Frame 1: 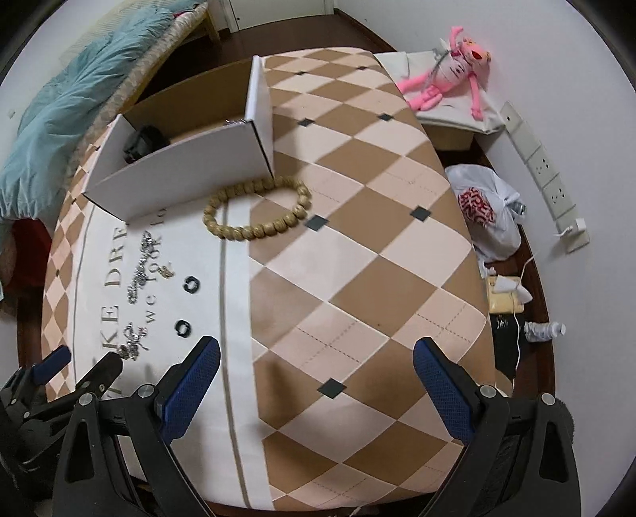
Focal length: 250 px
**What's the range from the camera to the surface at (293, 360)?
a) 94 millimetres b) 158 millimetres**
b

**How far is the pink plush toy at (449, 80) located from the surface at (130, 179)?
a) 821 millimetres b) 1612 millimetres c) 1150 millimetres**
a

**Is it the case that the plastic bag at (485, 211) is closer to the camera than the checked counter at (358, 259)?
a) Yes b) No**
b

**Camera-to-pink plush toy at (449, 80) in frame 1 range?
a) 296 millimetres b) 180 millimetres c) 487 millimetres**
c

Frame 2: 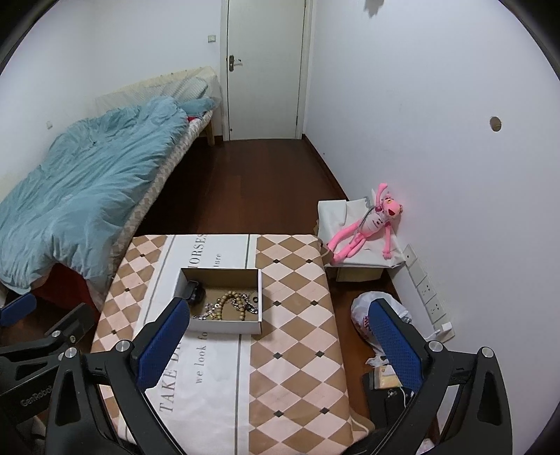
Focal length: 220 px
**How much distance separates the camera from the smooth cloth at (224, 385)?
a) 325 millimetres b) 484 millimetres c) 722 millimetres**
a

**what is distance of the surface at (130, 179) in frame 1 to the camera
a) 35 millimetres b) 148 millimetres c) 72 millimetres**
b

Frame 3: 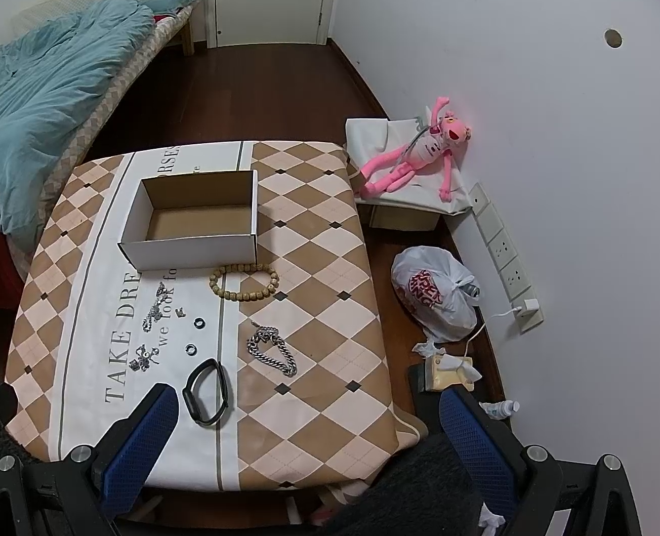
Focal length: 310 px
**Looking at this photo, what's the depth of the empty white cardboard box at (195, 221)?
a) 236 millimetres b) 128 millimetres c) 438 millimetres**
c

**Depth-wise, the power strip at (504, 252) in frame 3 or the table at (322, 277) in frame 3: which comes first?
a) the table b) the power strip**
a

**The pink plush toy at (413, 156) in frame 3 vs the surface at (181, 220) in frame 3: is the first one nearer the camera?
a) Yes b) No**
b

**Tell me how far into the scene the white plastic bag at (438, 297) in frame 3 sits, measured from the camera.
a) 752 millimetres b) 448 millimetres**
a

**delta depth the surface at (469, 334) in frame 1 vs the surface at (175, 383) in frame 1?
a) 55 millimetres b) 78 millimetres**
b

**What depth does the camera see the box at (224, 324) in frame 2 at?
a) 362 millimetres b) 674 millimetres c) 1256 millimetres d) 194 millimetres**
a

